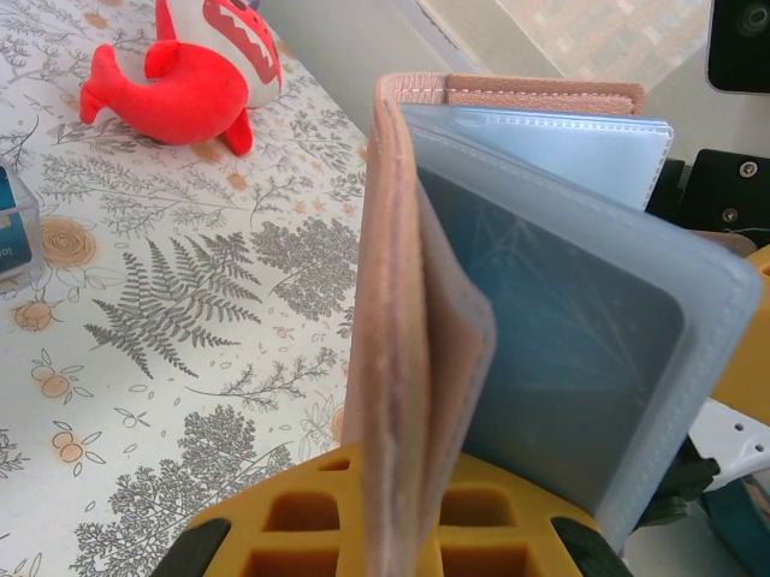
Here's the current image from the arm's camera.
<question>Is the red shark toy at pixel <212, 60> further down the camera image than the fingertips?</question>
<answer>No.</answer>
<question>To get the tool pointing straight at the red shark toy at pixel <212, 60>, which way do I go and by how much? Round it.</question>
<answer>15 cm left / 8 cm up.</answer>
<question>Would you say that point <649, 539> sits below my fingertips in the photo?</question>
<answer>Yes.</answer>
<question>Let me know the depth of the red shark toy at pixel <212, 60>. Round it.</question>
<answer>Roughly 40 cm.</answer>
